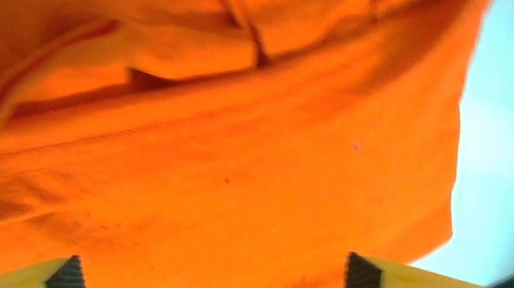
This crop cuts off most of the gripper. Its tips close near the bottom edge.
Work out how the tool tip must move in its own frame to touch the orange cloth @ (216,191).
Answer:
Right by 0.2 cm, down by 3.3 cm, forward by 8.4 cm
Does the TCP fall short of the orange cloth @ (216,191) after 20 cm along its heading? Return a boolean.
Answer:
False
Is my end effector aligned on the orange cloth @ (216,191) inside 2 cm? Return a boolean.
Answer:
False
